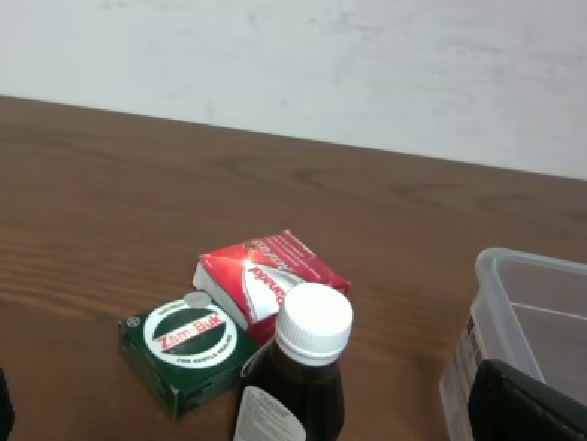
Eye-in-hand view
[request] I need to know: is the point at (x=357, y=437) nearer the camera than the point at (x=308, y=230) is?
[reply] Yes
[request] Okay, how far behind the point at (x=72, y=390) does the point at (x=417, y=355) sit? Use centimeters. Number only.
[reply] 8.5
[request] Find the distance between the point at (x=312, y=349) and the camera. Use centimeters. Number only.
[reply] 19.8
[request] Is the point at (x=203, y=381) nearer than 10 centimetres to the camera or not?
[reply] No
